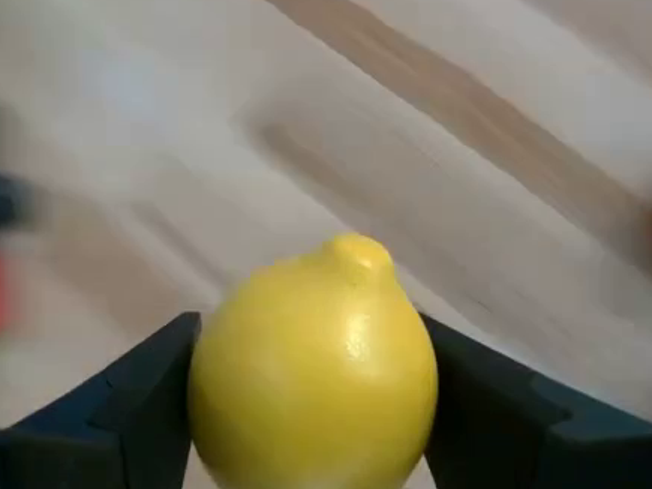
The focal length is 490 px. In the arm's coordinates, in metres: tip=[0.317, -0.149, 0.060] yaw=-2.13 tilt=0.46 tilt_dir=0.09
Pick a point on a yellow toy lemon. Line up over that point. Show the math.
Yellow toy lemon: at (312, 392)
Going straight down, the gripper lands at: (306, 333)
Error right in the image ~ 0.007 m
Error up in the image ~ -0.002 m
Image right, in the arm's axes = (cos(yaw), sin(yaw)) = (cos(-2.13), sin(-2.13)) = (-0.531, -0.848)
Image up, in the arm's axes = (-sin(yaw), cos(yaw)) = (0.848, -0.531)
Move = error right * image right + error up * image up = 0.007 * (-0.531, -0.848) + (-0.002) * (0.848, -0.531) = (-0.005, -0.005) m
New position = tip + move = (0.317, -0.149) + (-0.005, -0.005) = (0.312, -0.154) m
Length of the move = sqrt((-0.005)**2 + (-0.005)**2) = 0.007 m
Lined up before the move (within 0.02 m)? 0.007 < 0.02, so yes
